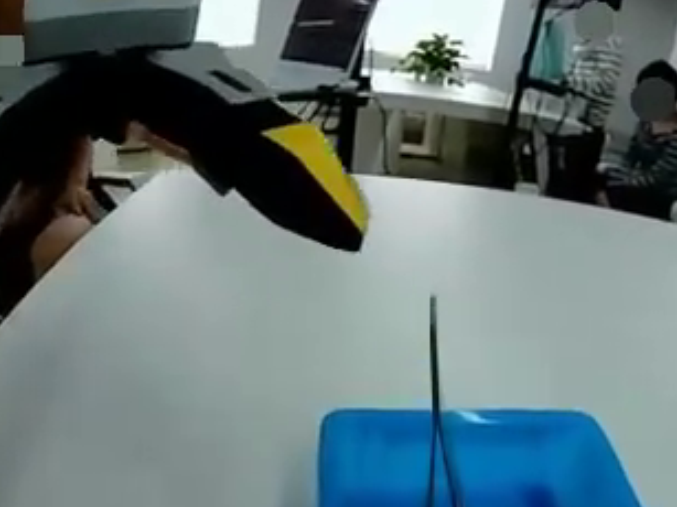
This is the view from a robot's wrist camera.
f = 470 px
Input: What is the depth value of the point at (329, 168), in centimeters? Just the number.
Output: 13.8
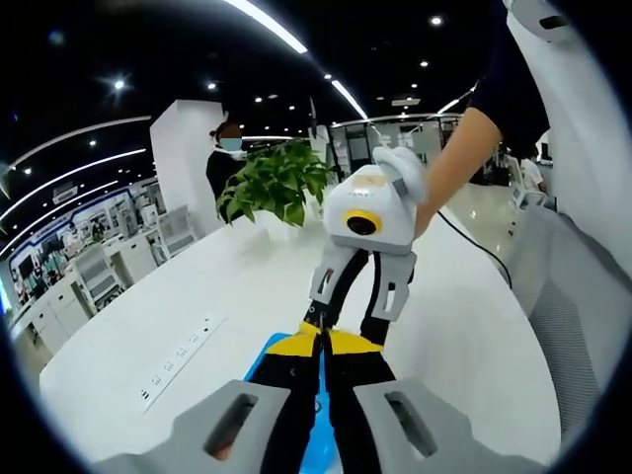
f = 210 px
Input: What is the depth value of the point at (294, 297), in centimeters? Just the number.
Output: 41.2
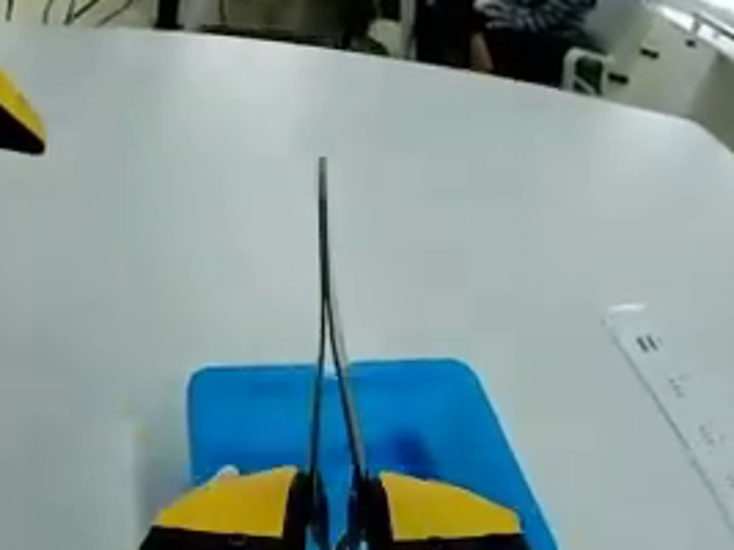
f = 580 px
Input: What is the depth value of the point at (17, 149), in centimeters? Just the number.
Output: 19.3
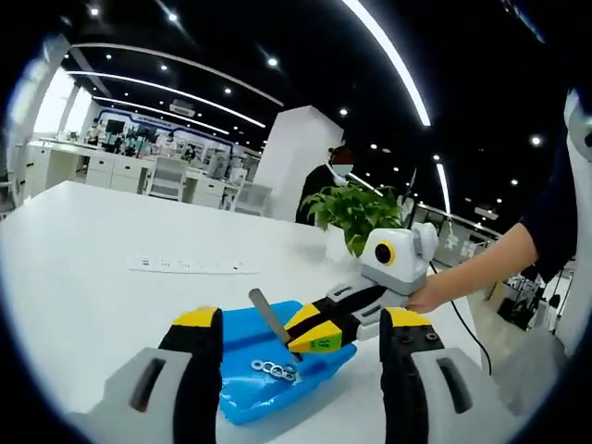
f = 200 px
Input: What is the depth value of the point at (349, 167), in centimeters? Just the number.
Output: 149.5
